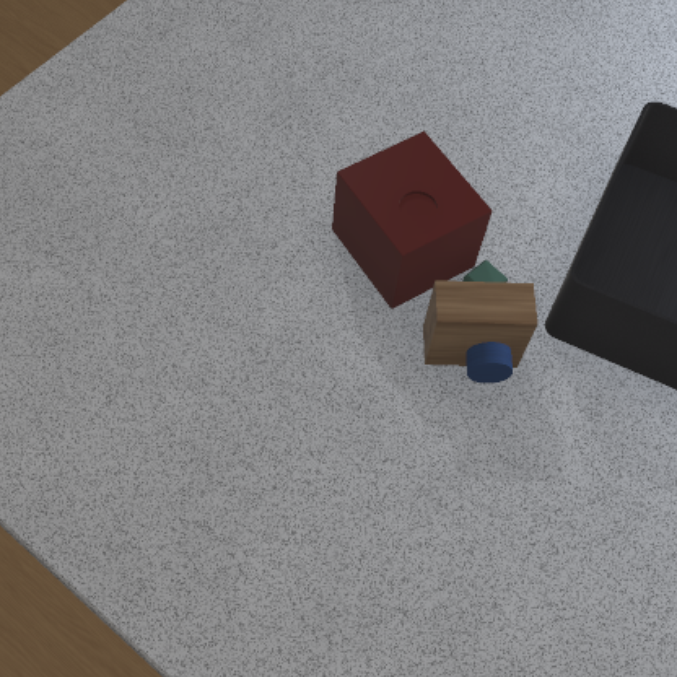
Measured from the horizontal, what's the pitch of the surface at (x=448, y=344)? Roughly 90 degrees.
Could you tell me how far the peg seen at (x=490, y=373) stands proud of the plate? Roughly 17 millimetres.
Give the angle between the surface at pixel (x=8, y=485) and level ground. Roughly 0 degrees.
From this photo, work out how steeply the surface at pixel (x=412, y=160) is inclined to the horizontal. Roughly 0 degrees.
